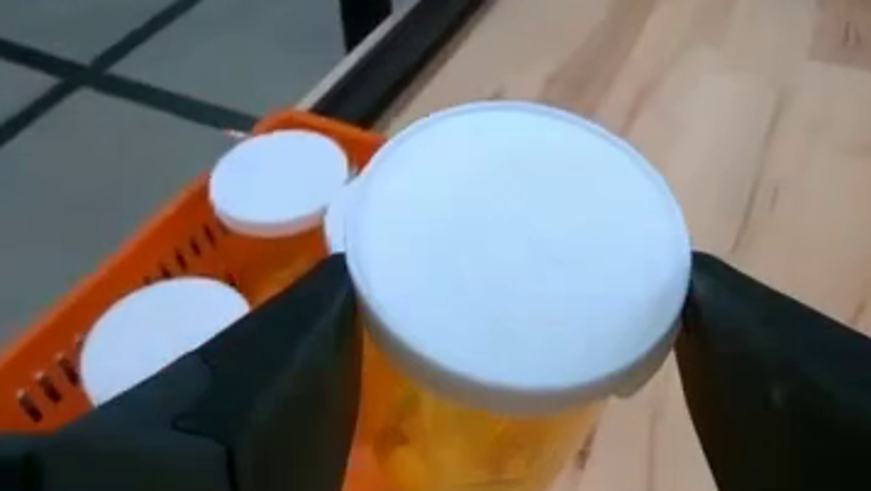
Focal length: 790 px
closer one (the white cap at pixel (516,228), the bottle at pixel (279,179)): white cap
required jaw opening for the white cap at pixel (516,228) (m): 0.04
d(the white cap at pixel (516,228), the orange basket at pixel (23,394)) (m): 0.18
